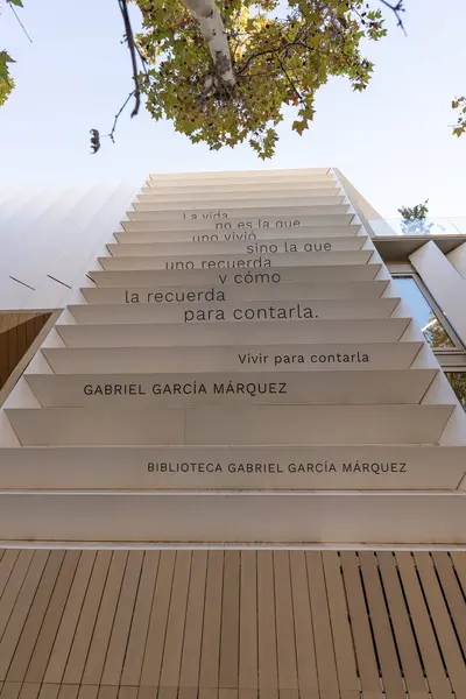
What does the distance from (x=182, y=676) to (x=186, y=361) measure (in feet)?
6.39

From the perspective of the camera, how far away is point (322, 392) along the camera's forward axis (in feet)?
9.75

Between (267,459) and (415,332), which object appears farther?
(415,332)

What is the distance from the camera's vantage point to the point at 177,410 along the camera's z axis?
2.79 meters

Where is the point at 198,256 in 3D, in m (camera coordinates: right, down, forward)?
(-0.35, -0.93, 4.56)

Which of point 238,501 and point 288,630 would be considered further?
point 238,501

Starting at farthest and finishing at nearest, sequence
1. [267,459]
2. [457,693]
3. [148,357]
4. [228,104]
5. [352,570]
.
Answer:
[228,104] > [148,357] > [267,459] > [352,570] > [457,693]

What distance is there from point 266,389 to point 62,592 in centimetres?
161

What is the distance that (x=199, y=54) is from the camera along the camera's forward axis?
4789 mm

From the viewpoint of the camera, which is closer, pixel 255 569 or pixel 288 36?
pixel 255 569

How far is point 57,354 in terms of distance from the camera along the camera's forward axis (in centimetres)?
333

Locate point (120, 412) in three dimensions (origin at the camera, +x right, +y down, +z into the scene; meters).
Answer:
(-0.70, 0.40, 2.83)

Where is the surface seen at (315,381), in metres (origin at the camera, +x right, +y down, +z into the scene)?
(0.54, 0.21, 2.96)

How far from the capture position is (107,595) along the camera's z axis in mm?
1987

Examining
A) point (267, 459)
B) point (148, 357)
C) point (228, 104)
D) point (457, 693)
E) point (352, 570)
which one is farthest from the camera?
point (228, 104)

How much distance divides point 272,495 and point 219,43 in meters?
3.82

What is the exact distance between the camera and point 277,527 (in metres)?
2.28

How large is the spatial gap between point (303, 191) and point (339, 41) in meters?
1.82

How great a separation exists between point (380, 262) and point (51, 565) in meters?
3.59

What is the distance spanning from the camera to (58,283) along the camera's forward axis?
14.9 feet

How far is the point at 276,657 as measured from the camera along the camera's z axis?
1.77 metres

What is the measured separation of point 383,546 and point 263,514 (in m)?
0.61

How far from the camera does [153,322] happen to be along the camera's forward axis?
3762mm
